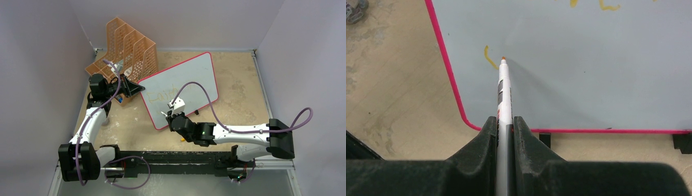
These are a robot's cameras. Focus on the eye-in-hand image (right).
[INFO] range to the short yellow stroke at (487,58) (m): 0.219
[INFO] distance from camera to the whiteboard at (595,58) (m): 0.210
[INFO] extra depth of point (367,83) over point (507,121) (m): 0.207
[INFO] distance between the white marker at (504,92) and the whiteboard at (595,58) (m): 0.100
